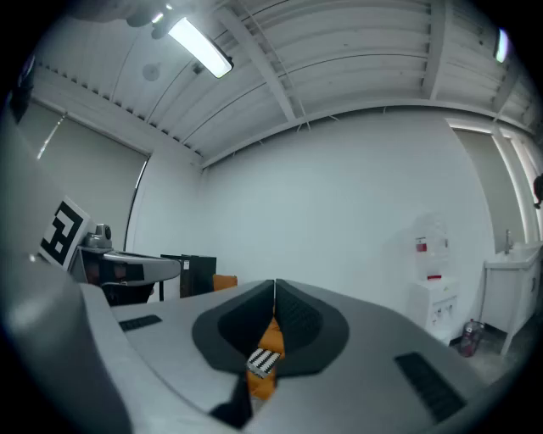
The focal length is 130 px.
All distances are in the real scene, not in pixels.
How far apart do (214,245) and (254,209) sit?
2.727ft

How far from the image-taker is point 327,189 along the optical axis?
3.876 ft

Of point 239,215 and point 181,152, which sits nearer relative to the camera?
point 239,215

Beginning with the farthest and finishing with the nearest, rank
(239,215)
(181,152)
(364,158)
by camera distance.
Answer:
(181,152) > (239,215) > (364,158)

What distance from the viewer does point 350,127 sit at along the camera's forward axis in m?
1.18

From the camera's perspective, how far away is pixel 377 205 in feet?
3.06

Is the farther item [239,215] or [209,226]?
[209,226]

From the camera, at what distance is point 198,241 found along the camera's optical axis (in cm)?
198.7

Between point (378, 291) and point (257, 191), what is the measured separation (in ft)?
5.29

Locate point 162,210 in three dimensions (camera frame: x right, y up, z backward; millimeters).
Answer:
(-1671, 117, -1588)

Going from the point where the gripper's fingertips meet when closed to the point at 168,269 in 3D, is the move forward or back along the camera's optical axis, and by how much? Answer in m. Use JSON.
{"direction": "forward", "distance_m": 0.025}

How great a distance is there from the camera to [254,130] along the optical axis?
1.72 metres

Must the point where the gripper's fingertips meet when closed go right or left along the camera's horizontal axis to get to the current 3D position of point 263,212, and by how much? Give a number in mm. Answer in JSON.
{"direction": "left", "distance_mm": 105}

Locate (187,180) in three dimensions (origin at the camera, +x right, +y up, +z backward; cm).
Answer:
(-152.4, 66.4, -198.2)

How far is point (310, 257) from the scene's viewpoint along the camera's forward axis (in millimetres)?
1119

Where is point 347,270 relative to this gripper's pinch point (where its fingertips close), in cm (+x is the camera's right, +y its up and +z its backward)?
(62.6, -38.5, -83.6)

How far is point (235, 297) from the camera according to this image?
0.07 metres

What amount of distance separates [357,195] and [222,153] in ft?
6.69

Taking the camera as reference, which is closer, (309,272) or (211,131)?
(309,272)

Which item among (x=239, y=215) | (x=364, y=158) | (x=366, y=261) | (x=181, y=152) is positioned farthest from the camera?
(x=181, y=152)

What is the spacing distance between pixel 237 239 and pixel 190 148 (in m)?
1.97

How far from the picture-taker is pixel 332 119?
1308 mm

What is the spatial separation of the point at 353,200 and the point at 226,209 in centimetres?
157.5

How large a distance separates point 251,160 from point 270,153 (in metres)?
0.31

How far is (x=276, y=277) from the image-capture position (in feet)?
4.01

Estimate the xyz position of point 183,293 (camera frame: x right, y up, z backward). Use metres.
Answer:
(-1.199, -1.012, -1.371)

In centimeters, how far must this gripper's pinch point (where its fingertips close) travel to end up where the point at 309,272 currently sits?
112.6
